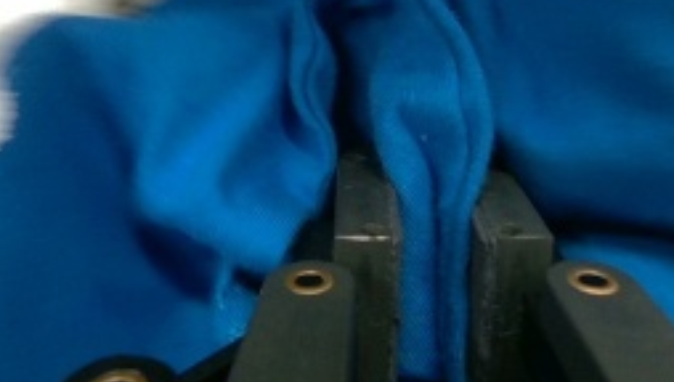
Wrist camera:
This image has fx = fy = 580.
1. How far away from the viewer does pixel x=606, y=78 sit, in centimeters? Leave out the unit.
8.0
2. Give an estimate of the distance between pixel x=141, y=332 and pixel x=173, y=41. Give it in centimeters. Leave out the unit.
5.0
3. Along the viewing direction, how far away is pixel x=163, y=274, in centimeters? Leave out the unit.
10.0
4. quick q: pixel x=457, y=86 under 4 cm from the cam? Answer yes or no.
no
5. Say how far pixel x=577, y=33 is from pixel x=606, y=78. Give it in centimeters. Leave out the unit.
0.8
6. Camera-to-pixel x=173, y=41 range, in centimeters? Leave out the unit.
10.2
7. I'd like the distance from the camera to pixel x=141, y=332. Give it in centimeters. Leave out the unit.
9.7
